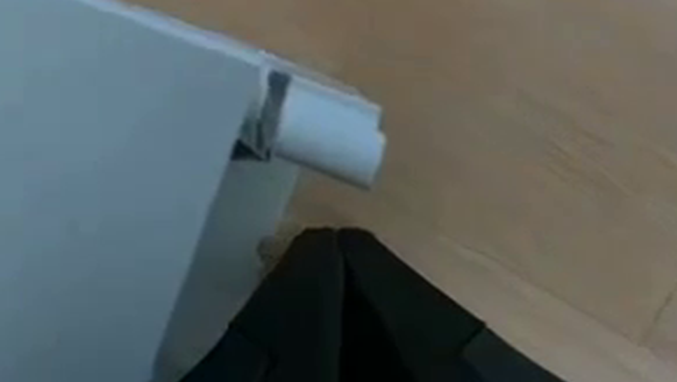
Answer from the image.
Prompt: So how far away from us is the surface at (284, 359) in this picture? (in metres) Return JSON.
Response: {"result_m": 0.069}

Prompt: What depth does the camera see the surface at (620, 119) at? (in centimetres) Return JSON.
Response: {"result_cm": 10.8}

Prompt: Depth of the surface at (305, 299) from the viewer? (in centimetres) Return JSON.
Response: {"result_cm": 8.2}

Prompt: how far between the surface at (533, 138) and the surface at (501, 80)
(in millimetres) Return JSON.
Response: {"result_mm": 9}

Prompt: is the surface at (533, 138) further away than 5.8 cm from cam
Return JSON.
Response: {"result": true}

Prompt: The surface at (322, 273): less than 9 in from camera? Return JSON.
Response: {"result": true}

